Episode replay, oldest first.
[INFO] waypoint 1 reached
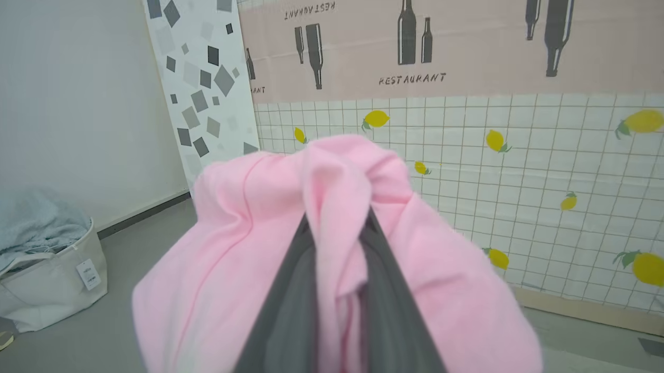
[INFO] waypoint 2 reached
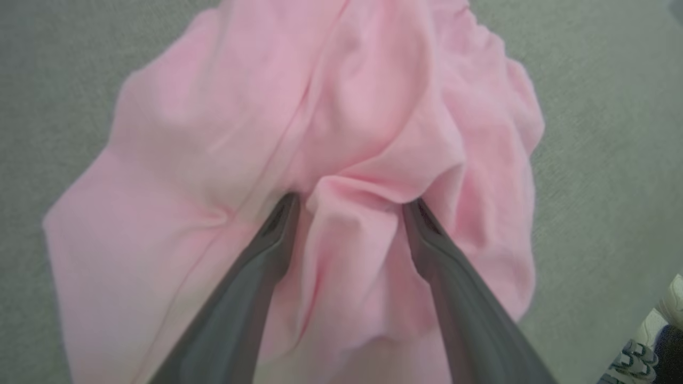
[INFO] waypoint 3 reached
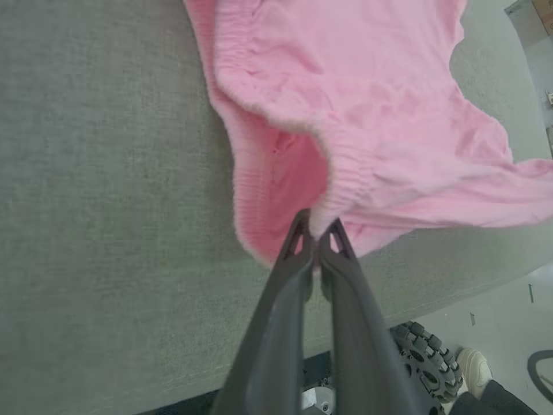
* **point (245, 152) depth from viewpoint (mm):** 151
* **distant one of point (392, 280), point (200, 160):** point (392, 280)
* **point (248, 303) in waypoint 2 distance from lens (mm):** 65
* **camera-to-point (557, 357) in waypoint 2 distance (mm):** 136
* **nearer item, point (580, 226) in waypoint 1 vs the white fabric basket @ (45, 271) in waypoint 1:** point (580, 226) in waypoint 1
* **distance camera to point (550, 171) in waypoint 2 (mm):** 157
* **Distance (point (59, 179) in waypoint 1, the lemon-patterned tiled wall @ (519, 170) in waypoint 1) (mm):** 1851
